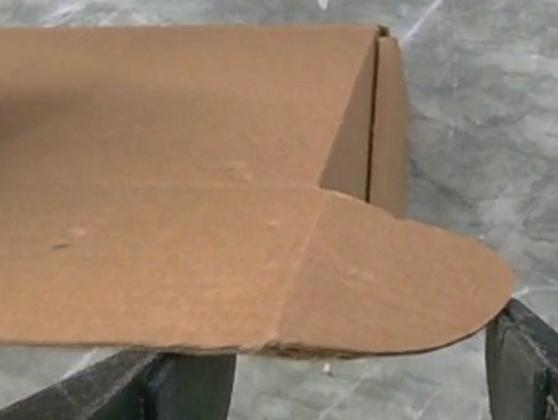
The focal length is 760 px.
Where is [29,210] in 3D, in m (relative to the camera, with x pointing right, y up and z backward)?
(-0.048, 0.000, -0.155)

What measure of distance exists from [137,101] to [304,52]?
0.156ft

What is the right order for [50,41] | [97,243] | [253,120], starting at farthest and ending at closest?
1. [50,41]
2. [253,120]
3. [97,243]

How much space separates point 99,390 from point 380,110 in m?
0.132

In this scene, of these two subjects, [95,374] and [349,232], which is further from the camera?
[349,232]

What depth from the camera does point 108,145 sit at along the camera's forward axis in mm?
177

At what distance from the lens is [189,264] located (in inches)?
5.24

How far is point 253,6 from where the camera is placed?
0.960 ft

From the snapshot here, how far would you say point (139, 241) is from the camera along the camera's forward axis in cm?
14.1

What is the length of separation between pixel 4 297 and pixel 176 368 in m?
0.035

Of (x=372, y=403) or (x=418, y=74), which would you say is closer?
(x=372, y=403)

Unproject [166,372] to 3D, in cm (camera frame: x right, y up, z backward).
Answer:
(-1.5, -2.3, -10.9)

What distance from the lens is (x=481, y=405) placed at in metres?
0.236

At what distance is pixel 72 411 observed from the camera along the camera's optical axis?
9.1cm

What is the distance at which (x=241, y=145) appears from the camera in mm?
170

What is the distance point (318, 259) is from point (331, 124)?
48 millimetres

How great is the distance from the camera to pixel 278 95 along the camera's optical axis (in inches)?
7.45

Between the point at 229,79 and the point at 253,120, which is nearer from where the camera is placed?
the point at 253,120

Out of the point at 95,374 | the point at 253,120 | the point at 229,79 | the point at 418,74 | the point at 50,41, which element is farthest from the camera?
the point at 418,74

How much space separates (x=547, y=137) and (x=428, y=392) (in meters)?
0.095

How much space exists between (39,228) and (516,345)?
0.090 meters

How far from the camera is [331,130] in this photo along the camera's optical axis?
170 millimetres

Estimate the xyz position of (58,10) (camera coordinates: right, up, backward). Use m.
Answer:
(-0.086, 0.079, -0.314)
